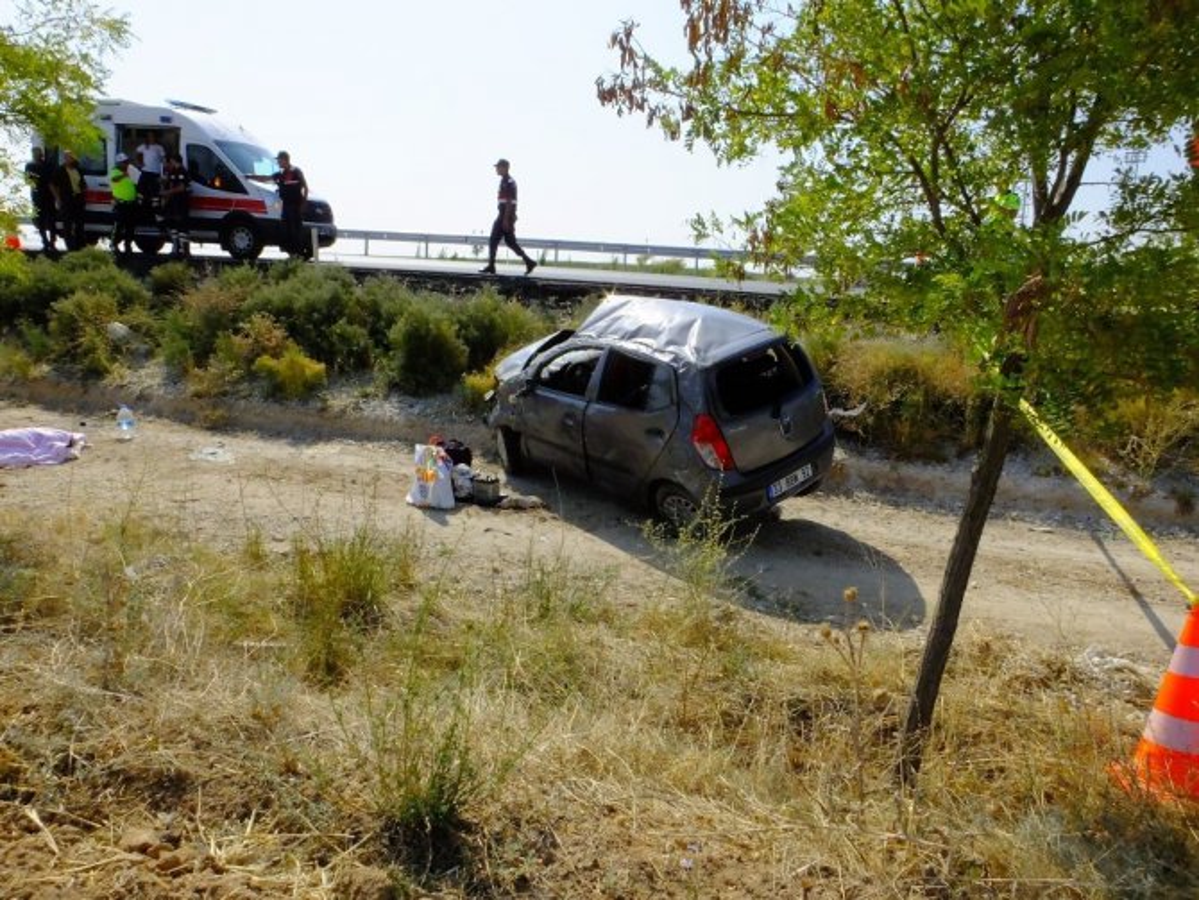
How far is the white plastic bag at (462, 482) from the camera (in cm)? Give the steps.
Endpoints: (464, 464), (460, 501)
Real span ≈ 36.7 cm
Apparent span = √((464 - 460)² + (501 - 464)²) = 37 px
Focal length ≈ 960 px
Distance = focal length × real span / apparent span = 960 × 36.7 / 37 = 952.2 cm
